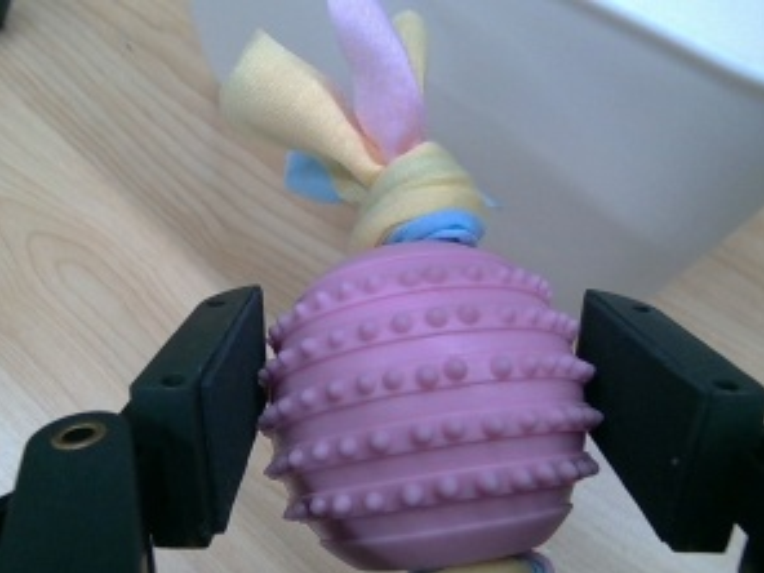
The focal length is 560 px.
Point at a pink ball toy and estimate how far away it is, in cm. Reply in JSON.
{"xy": [427, 419], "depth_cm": 6.9}
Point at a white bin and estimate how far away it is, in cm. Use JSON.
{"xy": [633, 114], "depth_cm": 13.0}
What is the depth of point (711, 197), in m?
0.141
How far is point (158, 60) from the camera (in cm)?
30.4
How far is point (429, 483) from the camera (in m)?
0.067
